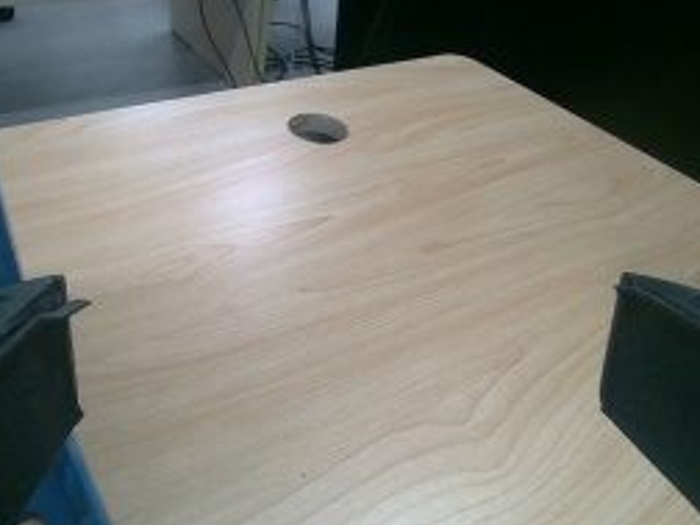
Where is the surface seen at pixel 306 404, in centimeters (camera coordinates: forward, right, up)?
(28.3, -2.1, -6.7)

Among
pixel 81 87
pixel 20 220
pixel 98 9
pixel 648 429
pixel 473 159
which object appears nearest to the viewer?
pixel 648 429

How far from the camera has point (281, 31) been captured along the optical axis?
82.30 inches

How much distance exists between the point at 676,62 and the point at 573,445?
45.33 inches

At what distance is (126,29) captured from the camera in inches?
79.75

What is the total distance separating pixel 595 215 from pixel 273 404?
0.297 meters

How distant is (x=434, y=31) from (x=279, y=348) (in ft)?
4.810

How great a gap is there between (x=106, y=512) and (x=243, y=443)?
63mm

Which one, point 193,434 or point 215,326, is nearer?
point 193,434

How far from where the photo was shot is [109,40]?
1.940m

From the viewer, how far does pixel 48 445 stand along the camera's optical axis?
78 millimetres

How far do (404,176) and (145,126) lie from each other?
0.200 m

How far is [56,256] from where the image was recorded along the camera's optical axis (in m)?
0.324

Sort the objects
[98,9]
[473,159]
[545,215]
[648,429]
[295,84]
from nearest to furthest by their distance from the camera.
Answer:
[648,429] → [545,215] → [473,159] → [295,84] → [98,9]

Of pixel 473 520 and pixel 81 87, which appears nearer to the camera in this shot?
pixel 473 520

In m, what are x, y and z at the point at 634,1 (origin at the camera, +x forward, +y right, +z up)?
(1.268, 0.557, 0.517)

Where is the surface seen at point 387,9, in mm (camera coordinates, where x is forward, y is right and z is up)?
(1493, 87, 617)

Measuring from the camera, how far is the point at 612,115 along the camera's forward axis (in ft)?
4.462

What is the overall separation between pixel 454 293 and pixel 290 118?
0.219 meters

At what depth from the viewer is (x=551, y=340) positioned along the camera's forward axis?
35.0 centimetres

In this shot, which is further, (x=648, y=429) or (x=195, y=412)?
(x=195, y=412)

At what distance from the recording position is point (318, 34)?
2.055 m

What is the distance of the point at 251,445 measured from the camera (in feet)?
0.857
